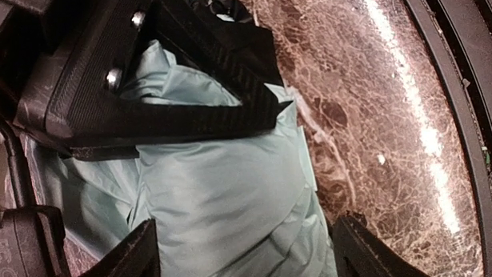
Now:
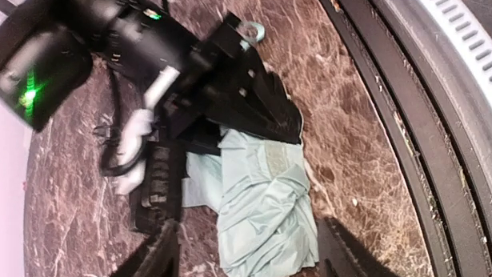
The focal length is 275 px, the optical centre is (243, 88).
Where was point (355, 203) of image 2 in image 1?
[382, 162]
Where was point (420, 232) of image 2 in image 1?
[471, 202]
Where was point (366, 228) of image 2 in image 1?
[398, 200]
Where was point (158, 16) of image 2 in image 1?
moved
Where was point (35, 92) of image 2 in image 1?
out of view
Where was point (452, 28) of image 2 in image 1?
out of view
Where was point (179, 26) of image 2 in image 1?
moved
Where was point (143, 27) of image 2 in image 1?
out of view
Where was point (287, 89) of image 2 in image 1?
out of view
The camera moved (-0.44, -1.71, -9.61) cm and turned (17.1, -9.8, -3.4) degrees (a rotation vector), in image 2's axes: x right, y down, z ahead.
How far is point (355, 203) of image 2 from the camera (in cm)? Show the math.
Same point in image 1: (382, 162)
Lens distortion: too large to triangulate
Estimated depth ≈ 18.3 cm
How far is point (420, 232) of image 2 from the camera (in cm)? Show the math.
Same point in image 1: (471, 202)
Lens distortion: too large to triangulate
Estimated depth ≈ 14.9 cm
